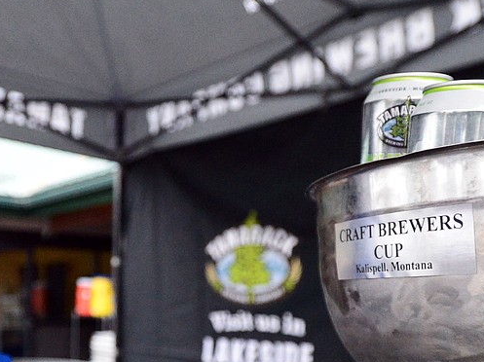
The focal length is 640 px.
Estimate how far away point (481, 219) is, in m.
0.32
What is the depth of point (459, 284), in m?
0.33
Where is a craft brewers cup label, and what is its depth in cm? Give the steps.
Position in the image: (408, 244)
Opposite edges: (336, 252), (474, 237)
Apparent size = sqrt((474 - 336)^2 + (252 - 237)^2) = 139 px
Physical size ≈ 7.5 cm
Depth = focal length * physical size / apparent size = 640 * 7.5 / 139 = 34.5 cm
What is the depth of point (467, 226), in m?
0.33
